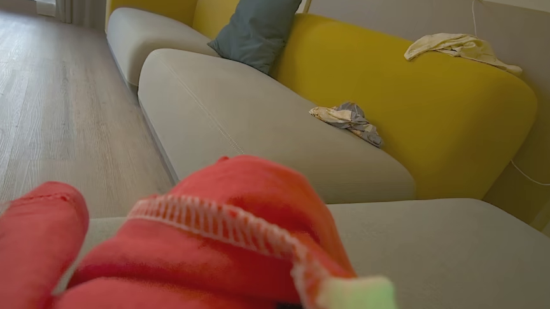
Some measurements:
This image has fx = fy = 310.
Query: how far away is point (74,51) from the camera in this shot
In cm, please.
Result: 202.7cm.
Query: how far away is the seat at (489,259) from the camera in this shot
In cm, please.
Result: 53.9cm.
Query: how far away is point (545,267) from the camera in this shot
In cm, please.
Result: 58.1cm.
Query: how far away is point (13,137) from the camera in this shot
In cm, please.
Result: 101.4cm.
